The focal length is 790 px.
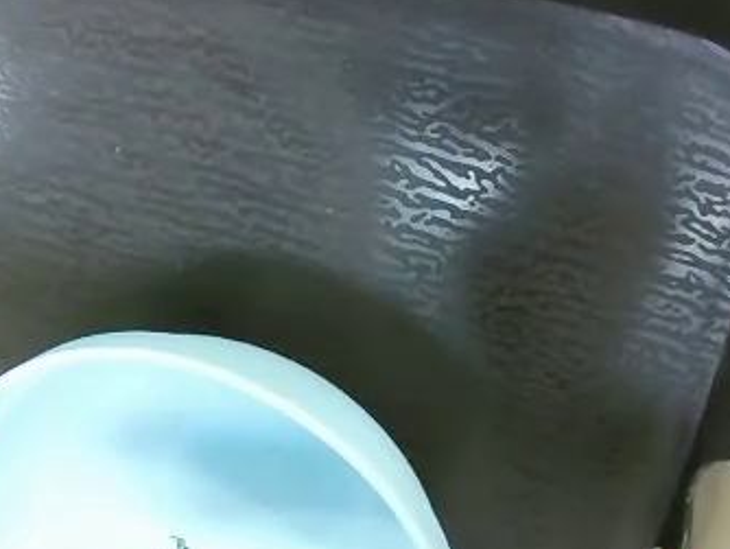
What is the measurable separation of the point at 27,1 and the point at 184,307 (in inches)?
3.31

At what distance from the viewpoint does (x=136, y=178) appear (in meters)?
0.177

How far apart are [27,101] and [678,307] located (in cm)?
15.6

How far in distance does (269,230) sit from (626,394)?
0.282 ft

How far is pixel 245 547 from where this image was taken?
16.4 centimetres

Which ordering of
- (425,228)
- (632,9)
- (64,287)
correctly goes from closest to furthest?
(632,9) → (425,228) → (64,287)

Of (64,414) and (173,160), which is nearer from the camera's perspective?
(64,414)

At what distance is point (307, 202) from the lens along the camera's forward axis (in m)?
0.170

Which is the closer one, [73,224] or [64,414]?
[64,414]

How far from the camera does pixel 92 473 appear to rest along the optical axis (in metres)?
0.161

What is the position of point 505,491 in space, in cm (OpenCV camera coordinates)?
(3.3, 5.0, 17.8)

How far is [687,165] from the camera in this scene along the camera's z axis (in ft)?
0.499

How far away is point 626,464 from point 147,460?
10.6 centimetres

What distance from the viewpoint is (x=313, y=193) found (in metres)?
0.169

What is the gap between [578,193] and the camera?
0.158 meters

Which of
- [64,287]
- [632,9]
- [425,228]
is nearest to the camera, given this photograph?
[632,9]

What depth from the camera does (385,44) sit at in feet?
0.520

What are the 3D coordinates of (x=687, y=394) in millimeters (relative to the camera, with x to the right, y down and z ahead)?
(71, 26, 163)

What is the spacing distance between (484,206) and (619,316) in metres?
0.037

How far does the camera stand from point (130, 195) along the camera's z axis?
0.584 ft

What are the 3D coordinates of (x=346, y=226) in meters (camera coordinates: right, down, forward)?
(-0.004, -0.010, 0.169)

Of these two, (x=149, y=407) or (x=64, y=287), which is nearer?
(x=149, y=407)

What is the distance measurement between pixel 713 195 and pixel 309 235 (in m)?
0.086
